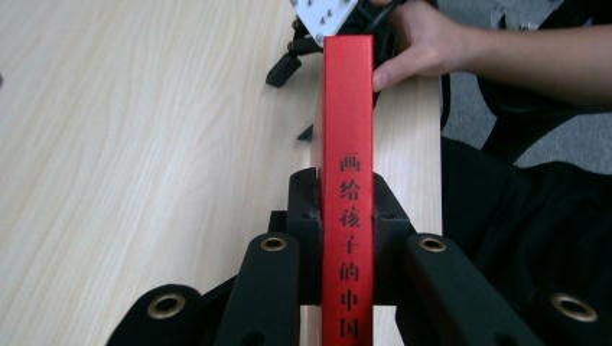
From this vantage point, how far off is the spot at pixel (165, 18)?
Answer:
Around 39.6 cm.
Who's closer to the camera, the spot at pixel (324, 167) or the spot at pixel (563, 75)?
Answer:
That would be the spot at pixel (324, 167).
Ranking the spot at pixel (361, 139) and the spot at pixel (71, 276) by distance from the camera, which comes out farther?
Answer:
I'd go with the spot at pixel (71, 276).
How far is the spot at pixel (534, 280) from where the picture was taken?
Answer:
About 31.9 cm.
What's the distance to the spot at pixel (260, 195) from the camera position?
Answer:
That's 31.1 cm.
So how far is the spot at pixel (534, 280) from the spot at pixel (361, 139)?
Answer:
~34.7 cm
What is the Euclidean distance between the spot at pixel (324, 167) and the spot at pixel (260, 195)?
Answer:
About 23.9 cm, straight-line.
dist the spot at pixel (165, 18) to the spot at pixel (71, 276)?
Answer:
Looks like 31.5 cm.
